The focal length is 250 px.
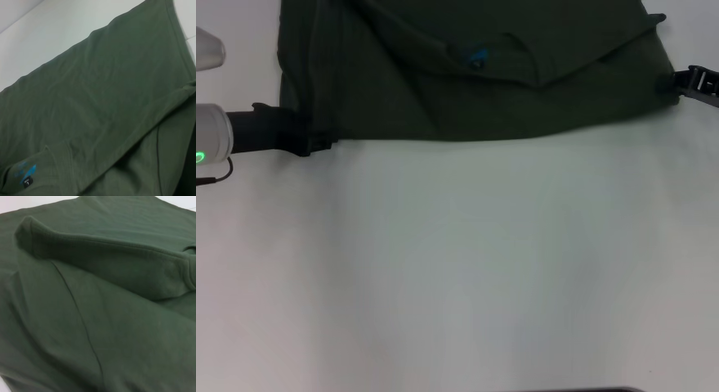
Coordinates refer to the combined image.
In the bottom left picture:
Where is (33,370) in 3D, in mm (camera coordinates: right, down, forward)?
(-55, 66, 214)

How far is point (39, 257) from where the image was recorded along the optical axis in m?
0.339

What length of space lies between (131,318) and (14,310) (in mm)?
125

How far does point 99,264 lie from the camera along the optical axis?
32.1 cm

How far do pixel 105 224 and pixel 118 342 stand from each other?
0.266 meters

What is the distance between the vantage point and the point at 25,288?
28.5cm

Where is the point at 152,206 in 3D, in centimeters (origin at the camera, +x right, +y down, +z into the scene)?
(11.6, -19.0, 54.4)

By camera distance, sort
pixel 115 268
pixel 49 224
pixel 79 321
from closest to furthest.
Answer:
pixel 79 321 → pixel 115 268 → pixel 49 224

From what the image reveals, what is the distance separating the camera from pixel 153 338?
0.841 ft

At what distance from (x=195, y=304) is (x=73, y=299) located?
0.152m

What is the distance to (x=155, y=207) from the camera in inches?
21.36

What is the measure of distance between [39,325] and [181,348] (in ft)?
0.470

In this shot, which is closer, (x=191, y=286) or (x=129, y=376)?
(x=129, y=376)

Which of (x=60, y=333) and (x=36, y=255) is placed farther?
(x=36, y=255)

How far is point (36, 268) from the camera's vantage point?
0.320 meters

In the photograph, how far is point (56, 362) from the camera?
0.724 feet

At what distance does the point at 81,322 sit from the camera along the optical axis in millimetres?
261

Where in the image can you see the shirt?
(100,257)
